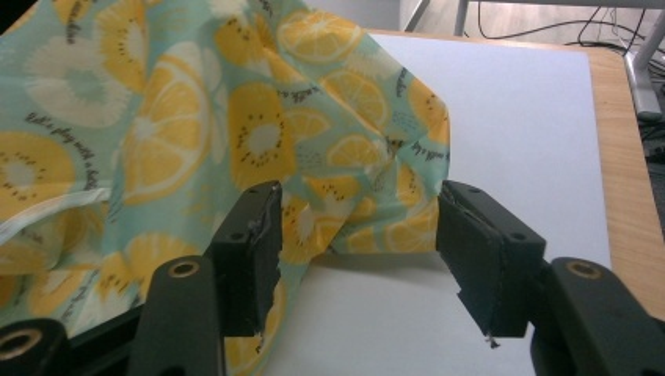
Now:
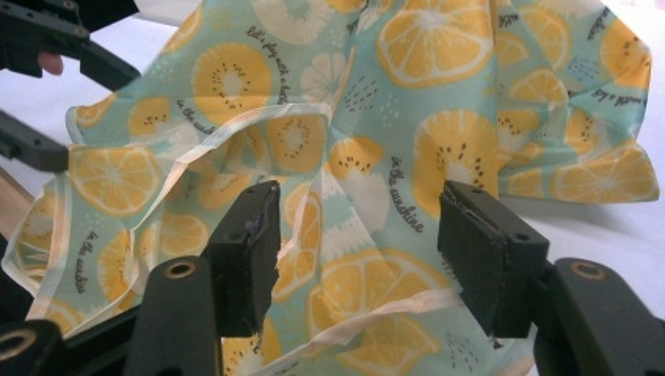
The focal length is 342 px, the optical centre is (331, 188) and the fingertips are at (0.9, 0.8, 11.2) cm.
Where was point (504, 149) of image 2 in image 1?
[332, 216]
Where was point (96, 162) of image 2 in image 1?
out of view
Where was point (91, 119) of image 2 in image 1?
out of view
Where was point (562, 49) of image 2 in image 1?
[382, 104]
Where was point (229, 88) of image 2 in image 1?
[17, 178]
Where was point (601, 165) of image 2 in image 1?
[419, 222]
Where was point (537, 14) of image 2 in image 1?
[350, 76]
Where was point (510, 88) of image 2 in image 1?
[326, 156]
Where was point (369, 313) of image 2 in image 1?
out of view
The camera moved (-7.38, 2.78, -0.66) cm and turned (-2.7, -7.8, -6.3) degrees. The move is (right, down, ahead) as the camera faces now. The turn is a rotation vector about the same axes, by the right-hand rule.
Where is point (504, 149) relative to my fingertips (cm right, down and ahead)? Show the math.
Same point in image 1: (332, 216)
Lens distortion: small
Corrected for the turn = (332, 216) rotated by (2.7, 7.8, 6.3) degrees = (376, 203)
Shift in x = 376 - 504 = -128 px
Pixels from centre = 376 - 331 = 45 px
Depth = (focal length * move right - pixels from centre * move ahead) / shift = (342 * (-7.38) - 45 * (-0.66)) / (-128) = (-2523.96 - (-29.7)) / (-128) = -2494.26 / (-128) = 19.5 cm
Right of the camera ~ 10.0 cm
Down from the camera ~ -2.3 cm
Offset = (right, down, depth) - fingertips = (10.0, -2.3, 19.5) - (0.9, 0.8, 11.2) = (9.1, -3.1, 8.3) cm
Between the fingers? no
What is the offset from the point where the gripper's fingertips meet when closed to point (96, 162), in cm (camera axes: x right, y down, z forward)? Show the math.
Same point in image 1: out of view, so can't triangulate
Depth ~ 19.6 cm
Right of the camera = (x - centre x) * depth / focal length = (96 - 331) * 19.6 / 342 = -13.5 cm
Down from the camera = (y - centre y) * depth / focal length = (162 - 188) * 19.6 / 342 = -1.5 cm
Offset = (right, down, depth) - fingertips = (-13.5, -1.5, 19.6) - (0.9, 0.8, 11.2) = (-14.4, -2.3, 8.4) cm
Between the fingers? no
